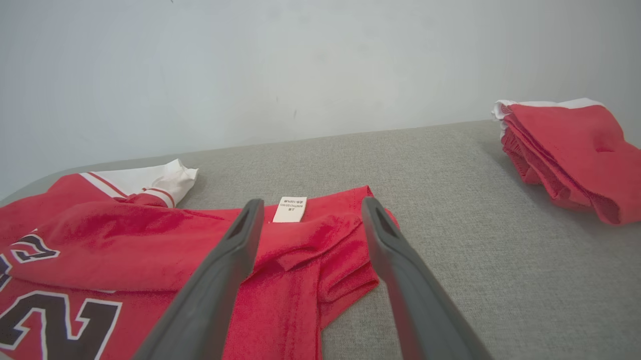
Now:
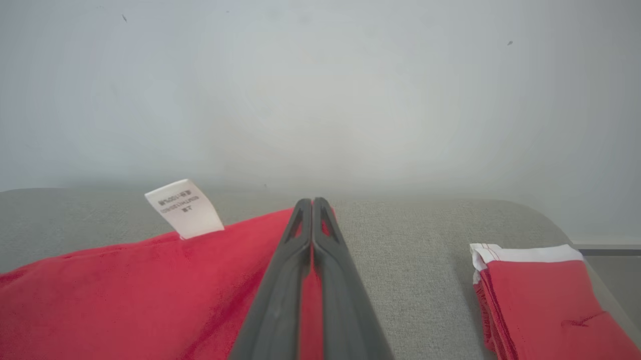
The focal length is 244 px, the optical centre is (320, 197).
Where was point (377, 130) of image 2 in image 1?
[391, 75]
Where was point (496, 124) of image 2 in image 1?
[502, 53]
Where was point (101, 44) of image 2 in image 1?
[156, 31]
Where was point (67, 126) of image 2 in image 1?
[124, 113]
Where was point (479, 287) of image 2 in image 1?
[507, 135]
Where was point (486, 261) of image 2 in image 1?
[507, 105]
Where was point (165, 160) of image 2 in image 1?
[204, 135]
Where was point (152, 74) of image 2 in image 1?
[196, 52]
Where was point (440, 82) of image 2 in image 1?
[442, 19]
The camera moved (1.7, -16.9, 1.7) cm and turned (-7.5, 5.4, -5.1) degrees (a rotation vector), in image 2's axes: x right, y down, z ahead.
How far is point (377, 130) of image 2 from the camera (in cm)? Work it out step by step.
Same point in image 1: (391, 75)
Lens distortion: small
With the camera's turn undone = (391, 75) rotated by (7.5, -5.4, 5.1) degrees = (383, 42)
Parallax in y = 42 - 130 = -88 px
Pixels from centre = 42 - 197 = -155 px
Depth = (focal length * move down - pixels from centre * move ahead) / parallax = (244 * (-16.9) - (-155) * 1.7) / (-88) = (-4123.6 - (-263.5)) / (-88) = -3860.1 / (-88) = 43.9 cm
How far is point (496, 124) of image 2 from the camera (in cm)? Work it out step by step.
Same point in image 1: (502, 53)
Lens distortion: too large to triangulate
Depth by eye: about 41.1 cm
